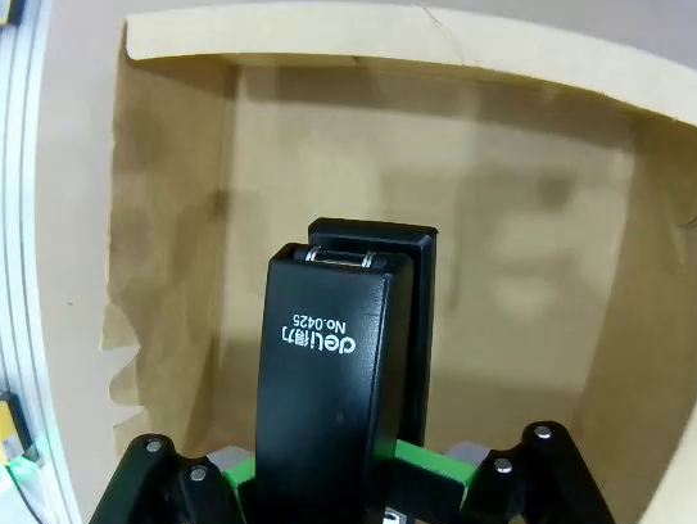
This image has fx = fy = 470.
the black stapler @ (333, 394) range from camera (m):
0.083
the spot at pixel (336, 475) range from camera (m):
0.083
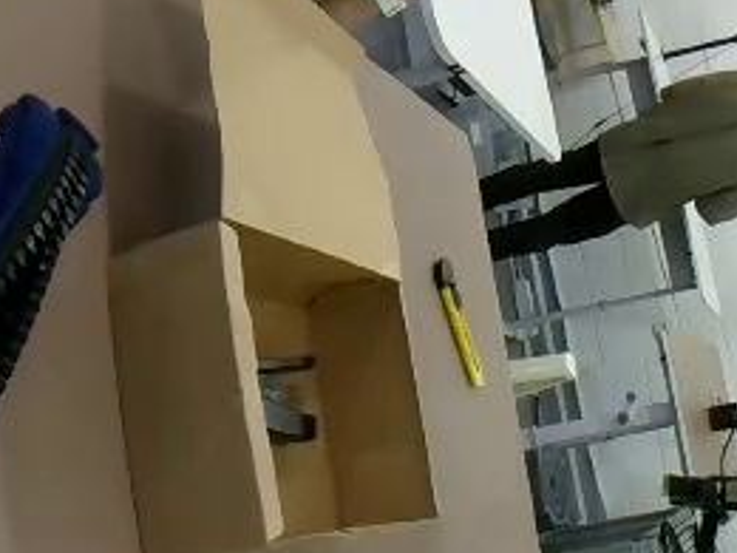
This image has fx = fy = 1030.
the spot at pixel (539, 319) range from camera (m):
4.089
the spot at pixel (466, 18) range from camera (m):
1.415
